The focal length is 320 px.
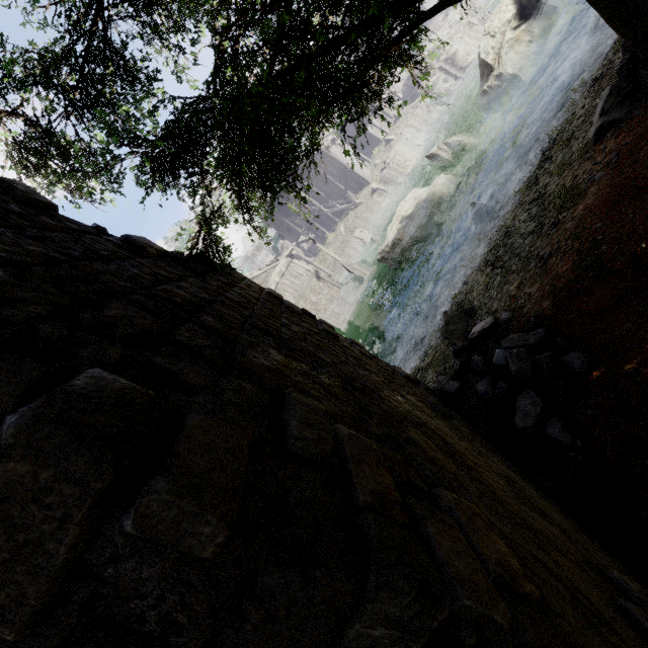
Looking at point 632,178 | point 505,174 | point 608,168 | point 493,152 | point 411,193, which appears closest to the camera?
point 632,178

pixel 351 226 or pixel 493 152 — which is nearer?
pixel 493 152

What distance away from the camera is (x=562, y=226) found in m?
7.65

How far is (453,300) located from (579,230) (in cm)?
533

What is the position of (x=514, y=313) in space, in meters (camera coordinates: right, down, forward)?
(4.57, -0.25, 7.75)

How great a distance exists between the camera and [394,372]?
22.3 feet

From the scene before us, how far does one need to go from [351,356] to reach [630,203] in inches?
228

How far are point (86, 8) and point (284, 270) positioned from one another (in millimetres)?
25278

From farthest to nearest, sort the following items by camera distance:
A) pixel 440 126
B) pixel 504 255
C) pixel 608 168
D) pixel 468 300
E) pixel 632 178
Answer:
pixel 440 126, pixel 468 300, pixel 504 255, pixel 608 168, pixel 632 178

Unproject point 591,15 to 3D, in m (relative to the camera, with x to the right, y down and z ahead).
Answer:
(11.17, -12.85, 13.51)

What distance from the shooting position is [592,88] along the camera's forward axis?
10352mm

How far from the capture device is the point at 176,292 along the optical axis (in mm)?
2988

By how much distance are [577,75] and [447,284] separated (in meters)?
9.27

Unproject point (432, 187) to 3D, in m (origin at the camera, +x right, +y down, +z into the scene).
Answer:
(6.96, -8.71, 20.72)

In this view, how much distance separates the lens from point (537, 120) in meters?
14.2

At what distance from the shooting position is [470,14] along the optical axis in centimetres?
3497

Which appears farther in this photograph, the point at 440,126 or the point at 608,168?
the point at 440,126

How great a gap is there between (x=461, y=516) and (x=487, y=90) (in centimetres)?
2495

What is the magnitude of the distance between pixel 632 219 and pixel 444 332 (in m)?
5.63

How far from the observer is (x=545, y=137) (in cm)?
1211

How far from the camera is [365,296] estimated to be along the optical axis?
84.1 feet

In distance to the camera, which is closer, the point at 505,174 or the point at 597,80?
the point at 597,80

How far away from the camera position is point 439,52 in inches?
1331
